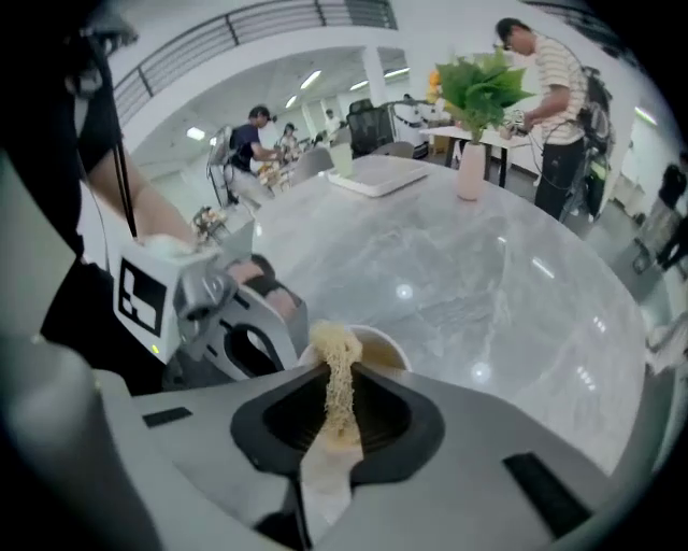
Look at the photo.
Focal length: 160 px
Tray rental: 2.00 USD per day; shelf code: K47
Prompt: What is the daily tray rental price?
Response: The tray rental price is 2.00 USD per day.

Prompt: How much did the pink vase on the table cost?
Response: The photo doesn't show what the pink vase cost, so I can't tell.

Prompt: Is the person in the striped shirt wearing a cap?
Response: Yes, the person in the striped shirt is wearing a dark cap.

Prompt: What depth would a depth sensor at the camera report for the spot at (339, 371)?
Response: About 0.094 metres.

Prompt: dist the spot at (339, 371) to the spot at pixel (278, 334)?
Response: About 0.054 metres.

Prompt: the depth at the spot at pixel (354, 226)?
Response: About 0.342 metres.

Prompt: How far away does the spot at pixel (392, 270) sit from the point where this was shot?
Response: About 0.245 metres.

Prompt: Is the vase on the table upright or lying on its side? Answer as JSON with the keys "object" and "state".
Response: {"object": "vase", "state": "upright"}

